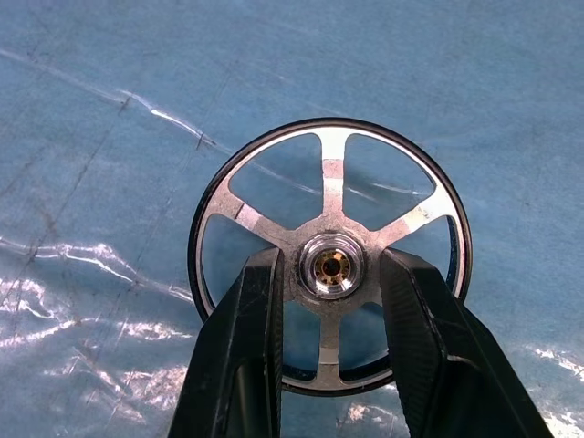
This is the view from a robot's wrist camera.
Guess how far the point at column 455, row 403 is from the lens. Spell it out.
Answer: Six centimetres.
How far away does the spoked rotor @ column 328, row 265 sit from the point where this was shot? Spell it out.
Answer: Ten centimetres.
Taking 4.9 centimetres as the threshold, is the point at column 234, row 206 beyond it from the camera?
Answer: Yep.
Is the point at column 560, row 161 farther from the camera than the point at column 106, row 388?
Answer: Yep.
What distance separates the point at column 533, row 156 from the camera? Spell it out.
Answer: Fifteen centimetres.
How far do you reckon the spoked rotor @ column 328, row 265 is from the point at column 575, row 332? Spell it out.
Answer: Ten centimetres.
